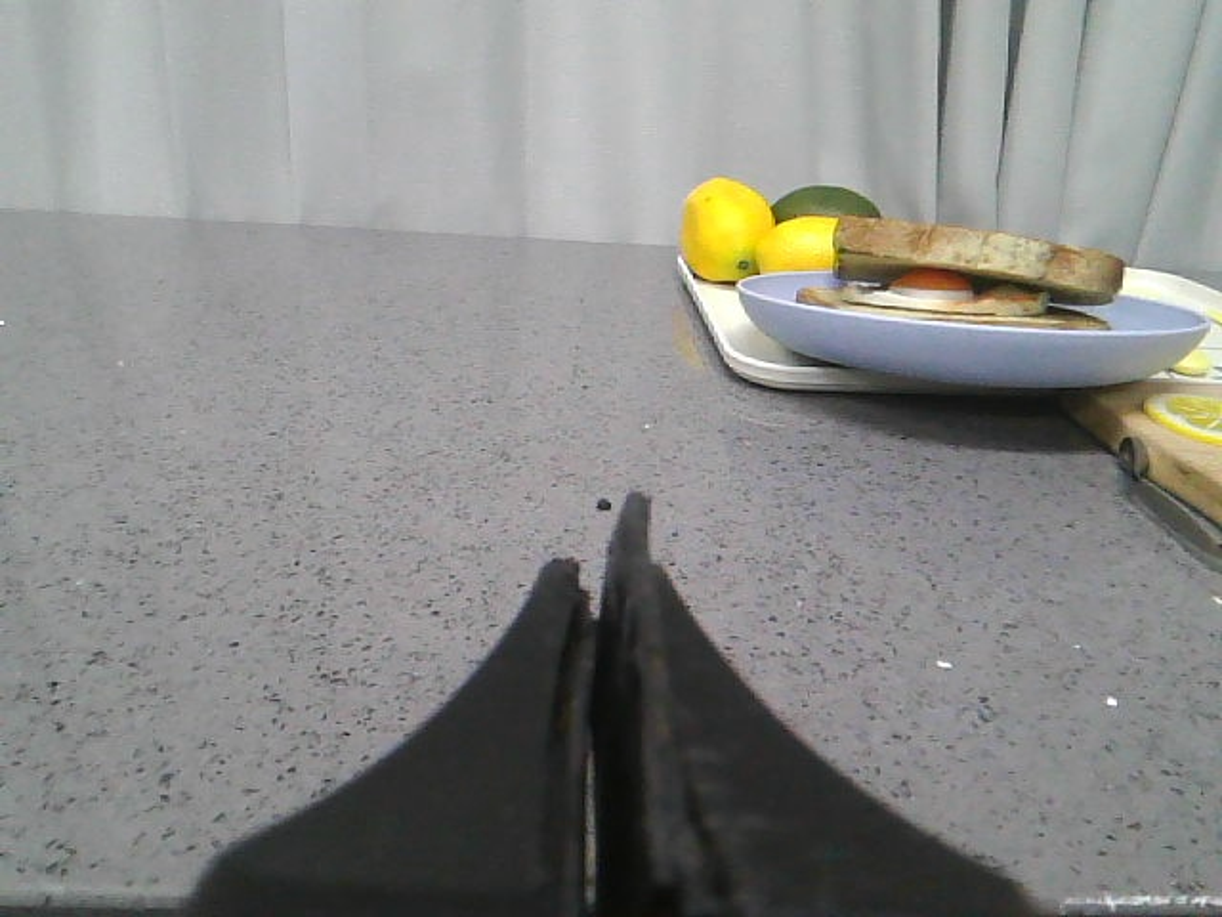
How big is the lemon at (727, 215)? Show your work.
Actual size ~ 7.3 cm
Edges: (715, 279), (735, 180)
Size in the image = sqrt((735 - 715)**2 + (279 - 180)**2) = 101 px
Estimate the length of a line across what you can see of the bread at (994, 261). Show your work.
Actual size ~ 13.4 cm
Edges: (836, 245), (1120, 275)
Size in the image = sqrt((1120 - 836)**2 + (275 - 245)**2) = 286 px
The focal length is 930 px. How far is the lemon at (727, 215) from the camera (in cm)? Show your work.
Distance = focal length * actual size / size in the image = 930 * 7.3 / 101 = 67.2 cm
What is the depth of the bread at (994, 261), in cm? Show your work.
Distance = focal length * actual size / size in the image = 930 * 13.4 / 286 = 43.6 cm
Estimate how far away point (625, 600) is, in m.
0.107
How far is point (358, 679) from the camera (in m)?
0.247
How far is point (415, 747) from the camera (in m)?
0.075
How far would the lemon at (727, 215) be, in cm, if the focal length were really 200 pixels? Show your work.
Distance = focal length * actual size / size in the image = 200 * 7.3 / 101 = 14.5 cm
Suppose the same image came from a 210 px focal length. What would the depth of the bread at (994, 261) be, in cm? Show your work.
Distance = focal length * actual size / size in the image = 210 * 13.4 / 286 = 9.8 cm
